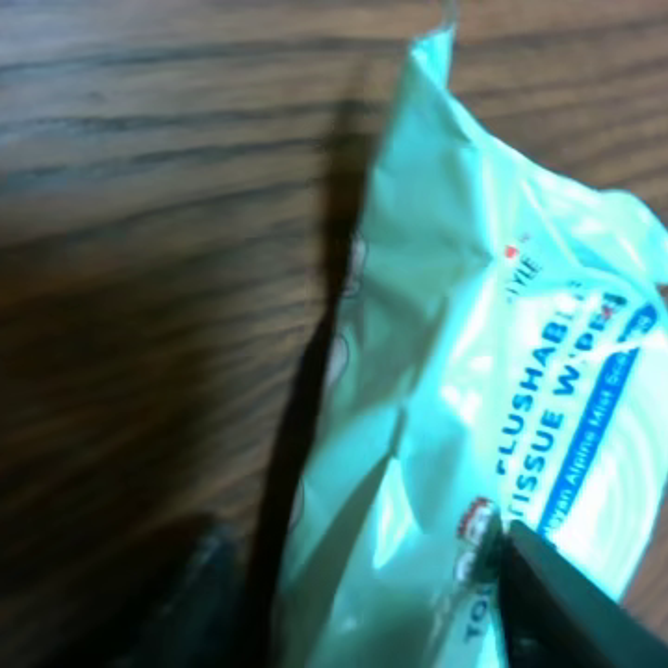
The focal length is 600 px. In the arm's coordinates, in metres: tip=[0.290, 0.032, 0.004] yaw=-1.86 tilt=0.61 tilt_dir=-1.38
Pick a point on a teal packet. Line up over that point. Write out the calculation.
Teal packet: pixel (509, 368)
Where the gripper would land: (357, 552)
Gap right in the image ≈ 0.013 m
Gap up in the image ≈ 0.032 m
Image right, in the arm's axes = (cos(yaw), sin(yaw)) = (cos(-1.86), sin(-1.86)) = (-0.285, -0.958)
Image up, in the arm's axes = (-sin(yaw), cos(yaw)) = (0.958, -0.285)
Move = gap right * image right + gap up * image up = 0.013 * (-0.285, -0.958) + 0.032 * (0.958, -0.285) = (0.027, -0.022) m
Goal = tip + move = (0.290, 0.032) + (0.027, -0.022) = (0.317, 0.010) m
Length of the move = sqrt(0.027^2 + (-0.022)^2) = 0.035 m
Lined up before the move (within 0.02 m)? 0.035 >= 0.02, so no
